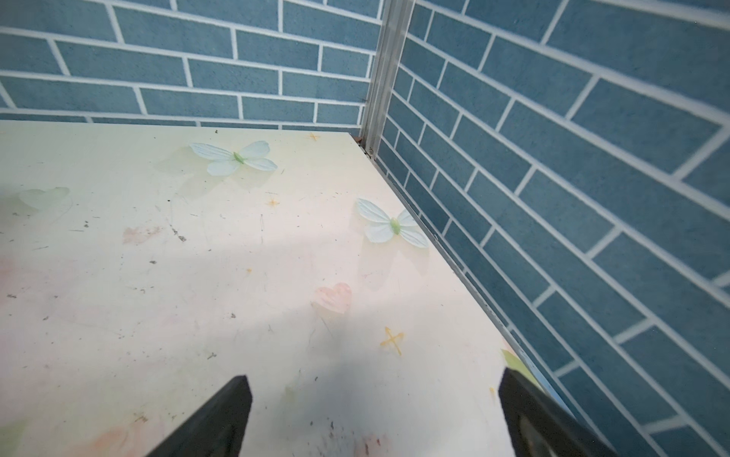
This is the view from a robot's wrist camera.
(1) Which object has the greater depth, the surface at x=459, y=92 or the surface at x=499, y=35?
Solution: the surface at x=459, y=92
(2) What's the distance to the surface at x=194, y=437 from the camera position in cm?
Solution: 6.6 cm
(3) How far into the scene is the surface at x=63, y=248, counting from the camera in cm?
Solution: 22.1 cm
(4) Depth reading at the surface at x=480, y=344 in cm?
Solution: 25.9 cm
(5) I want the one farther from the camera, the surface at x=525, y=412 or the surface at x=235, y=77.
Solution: the surface at x=235, y=77
